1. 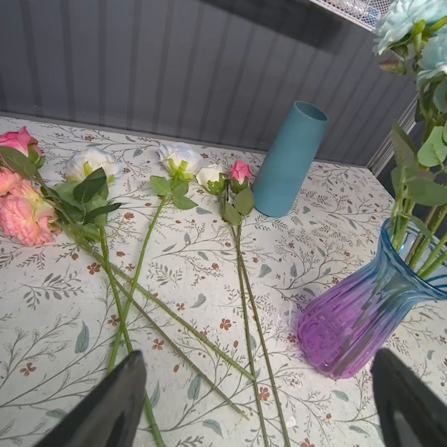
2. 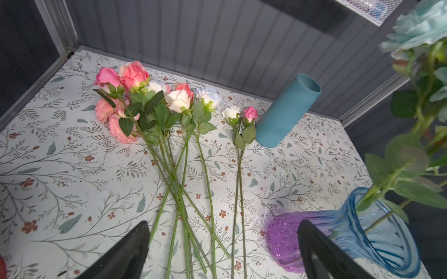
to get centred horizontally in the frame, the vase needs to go left.
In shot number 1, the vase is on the right.
